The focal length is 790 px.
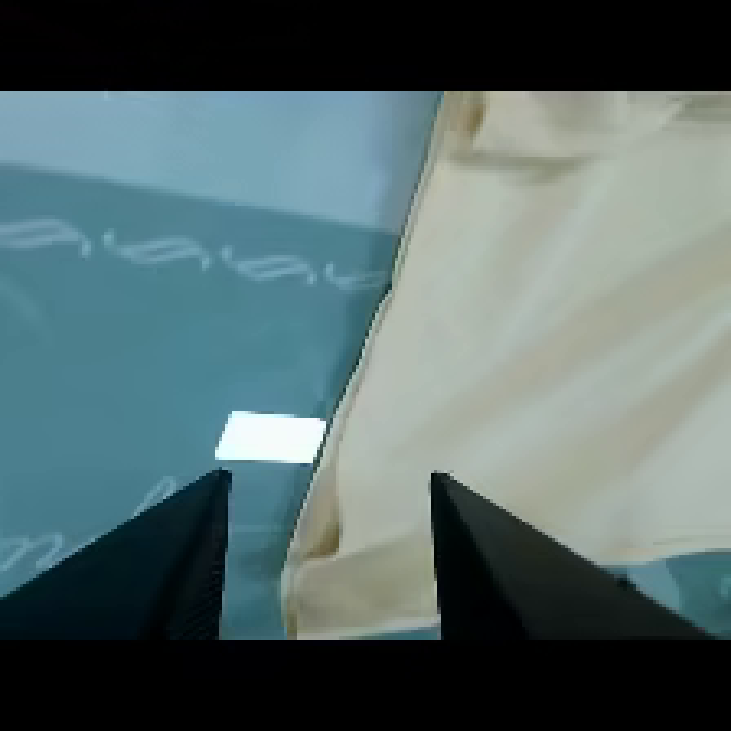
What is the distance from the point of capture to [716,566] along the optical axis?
0.493 meters

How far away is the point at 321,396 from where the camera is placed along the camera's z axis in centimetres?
28.0

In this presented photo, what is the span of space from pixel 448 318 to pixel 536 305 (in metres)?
0.040

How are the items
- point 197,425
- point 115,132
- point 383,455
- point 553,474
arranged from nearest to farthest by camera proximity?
point 115,132, point 197,425, point 383,455, point 553,474

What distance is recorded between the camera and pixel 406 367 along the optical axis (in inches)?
11.36

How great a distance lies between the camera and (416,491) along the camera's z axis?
1.082 feet

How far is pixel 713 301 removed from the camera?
1.143 feet

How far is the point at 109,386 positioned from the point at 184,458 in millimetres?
41

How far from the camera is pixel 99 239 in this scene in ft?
0.713

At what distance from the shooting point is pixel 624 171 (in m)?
0.284

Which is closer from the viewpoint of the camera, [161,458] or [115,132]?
[115,132]

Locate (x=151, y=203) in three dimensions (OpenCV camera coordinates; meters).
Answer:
(-0.052, -0.048, 0.218)

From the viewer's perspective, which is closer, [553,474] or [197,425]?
[197,425]

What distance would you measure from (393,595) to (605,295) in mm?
165

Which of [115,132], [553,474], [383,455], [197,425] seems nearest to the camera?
[115,132]

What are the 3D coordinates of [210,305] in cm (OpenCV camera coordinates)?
(-4.0, -2.2, 24.2)

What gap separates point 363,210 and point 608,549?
10.67 inches

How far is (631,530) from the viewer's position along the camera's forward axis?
0.426 m

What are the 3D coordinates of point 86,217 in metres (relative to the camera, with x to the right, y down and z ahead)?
(-0.069, -0.044, 0.213)

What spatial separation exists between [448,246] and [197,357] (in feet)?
0.305

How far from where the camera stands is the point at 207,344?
0.249 m

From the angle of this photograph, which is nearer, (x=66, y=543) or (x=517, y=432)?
(x=66, y=543)

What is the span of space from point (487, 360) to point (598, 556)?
0.180 meters
